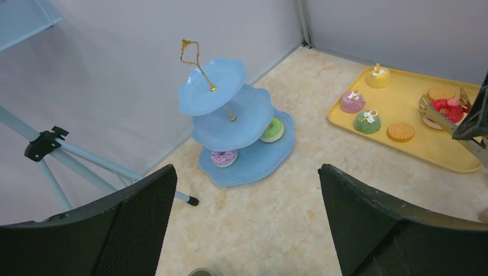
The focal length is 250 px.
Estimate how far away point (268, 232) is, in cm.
49.6
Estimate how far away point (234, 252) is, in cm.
49.3
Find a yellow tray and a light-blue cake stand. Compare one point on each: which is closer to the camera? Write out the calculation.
Yellow tray: pixel (433, 146), depth: about 48.6 cm
Light-blue cake stand: pixel (222, 134), depth: about 55.8 cm
Comparison: 48.6 < 55.8
Answer: yellow tray
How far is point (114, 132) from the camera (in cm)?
65.4
